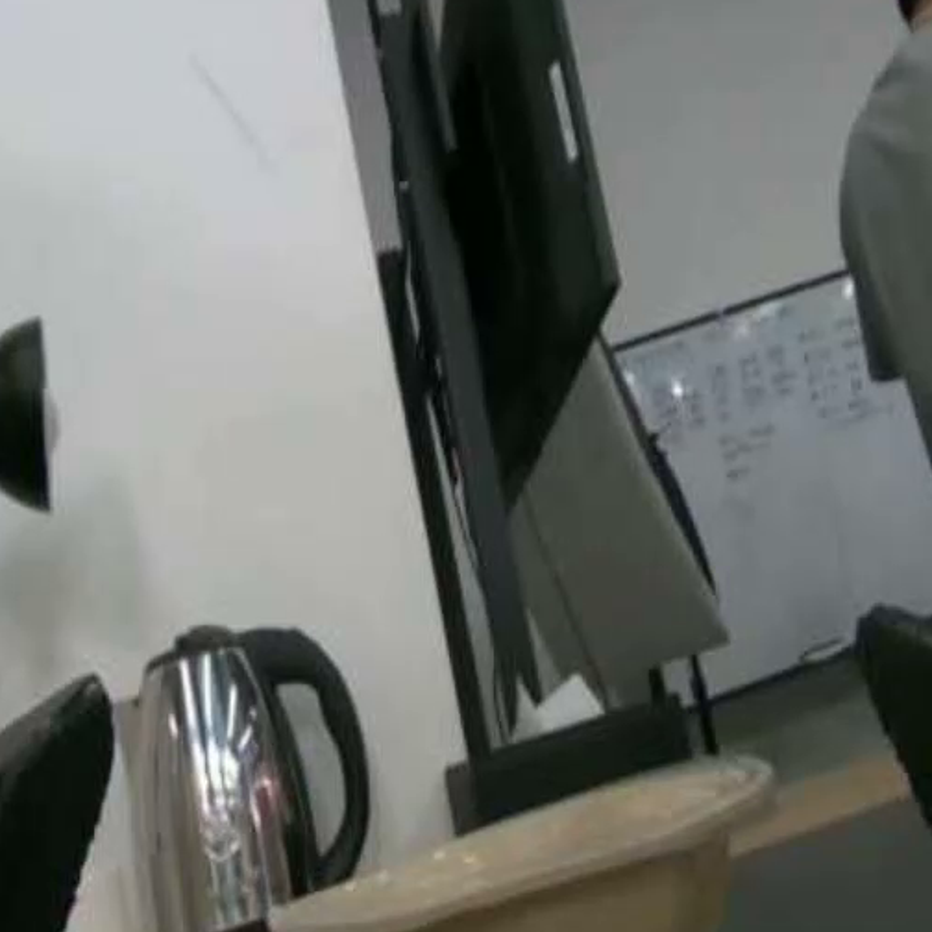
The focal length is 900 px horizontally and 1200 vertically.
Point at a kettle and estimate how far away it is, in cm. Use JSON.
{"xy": [230, 851], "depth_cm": 72.1}
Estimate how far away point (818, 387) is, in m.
2.783
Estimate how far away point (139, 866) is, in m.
0.748
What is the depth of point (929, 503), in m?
2.760
